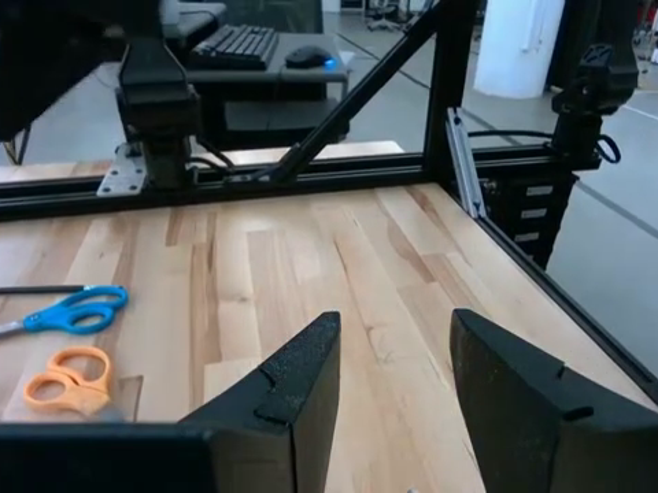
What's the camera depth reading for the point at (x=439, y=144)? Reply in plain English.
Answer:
Around 23.6 inches.
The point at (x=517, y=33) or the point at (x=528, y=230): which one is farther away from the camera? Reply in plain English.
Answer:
The point at (x=517, y=33) is deeper.
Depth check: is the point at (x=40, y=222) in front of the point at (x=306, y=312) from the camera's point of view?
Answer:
no
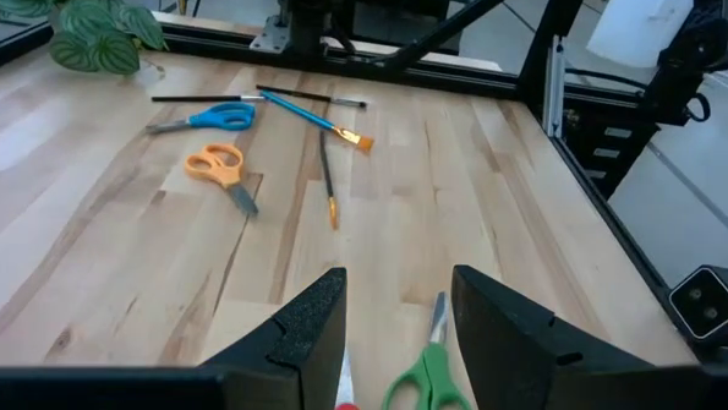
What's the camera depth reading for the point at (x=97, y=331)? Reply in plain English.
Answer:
Around 9.8 inches.
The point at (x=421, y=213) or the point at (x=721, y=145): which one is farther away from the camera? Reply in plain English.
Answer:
The point at (x=721, y=145) is deeper.
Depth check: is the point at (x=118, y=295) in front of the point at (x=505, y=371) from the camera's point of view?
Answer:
no
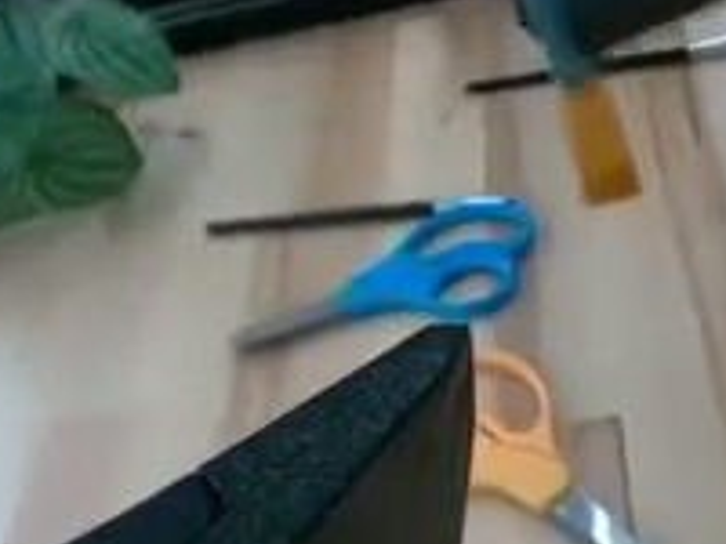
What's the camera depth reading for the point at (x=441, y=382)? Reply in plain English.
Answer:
Around 3.7 inches.
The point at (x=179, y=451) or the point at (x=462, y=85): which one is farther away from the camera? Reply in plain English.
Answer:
The point at (x=462, y=85) is deeper.
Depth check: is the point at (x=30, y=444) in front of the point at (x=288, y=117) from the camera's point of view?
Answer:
yes
